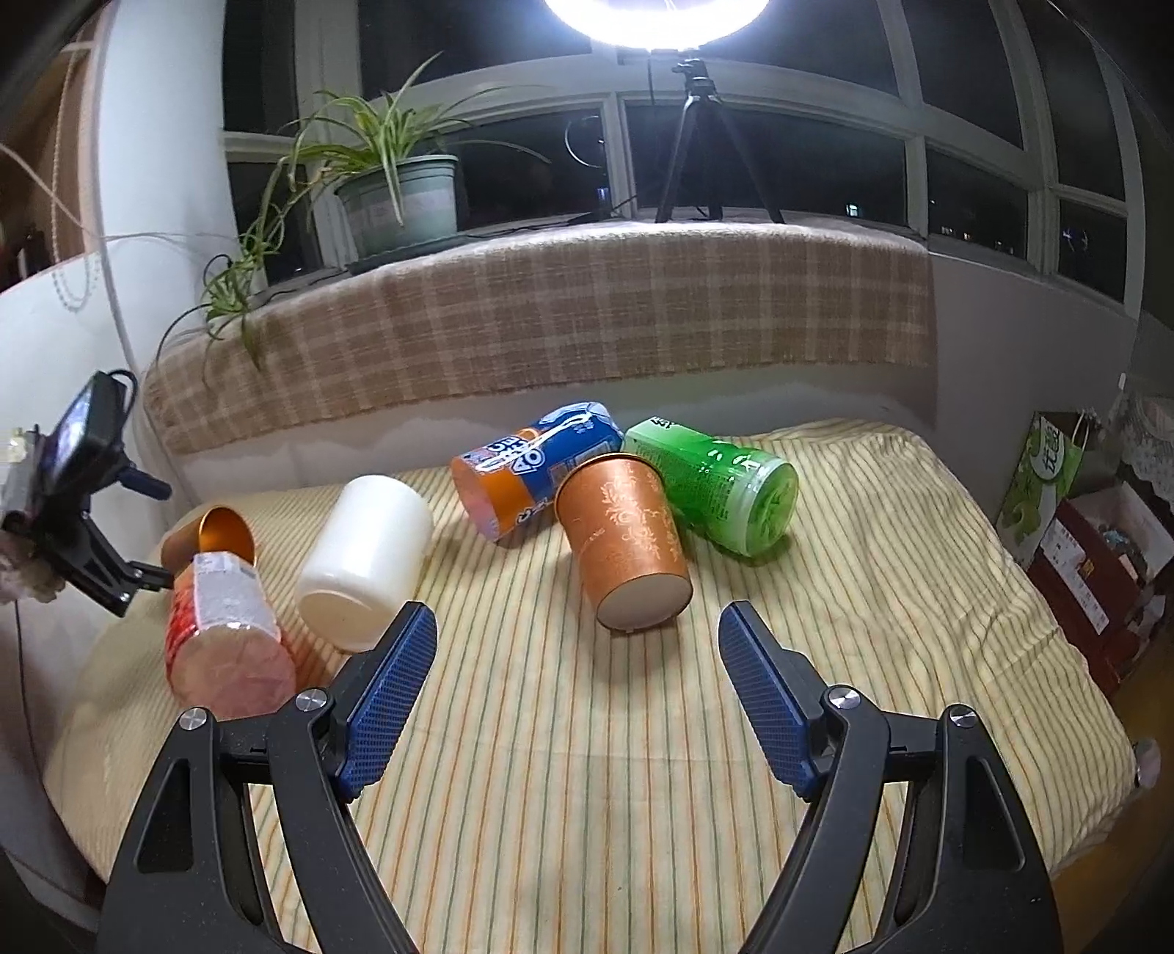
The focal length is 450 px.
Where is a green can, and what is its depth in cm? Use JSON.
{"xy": [720, 492], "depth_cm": 25.5}
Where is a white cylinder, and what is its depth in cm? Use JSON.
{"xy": [367, 558], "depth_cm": 22.8}
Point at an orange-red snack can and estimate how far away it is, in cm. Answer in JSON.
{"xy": [224, 632], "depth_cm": 16.7}
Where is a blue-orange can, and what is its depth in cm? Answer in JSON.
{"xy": [536, 463], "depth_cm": 30.6}
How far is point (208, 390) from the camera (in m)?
0.381
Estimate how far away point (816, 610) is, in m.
0.229
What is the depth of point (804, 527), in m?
0.287
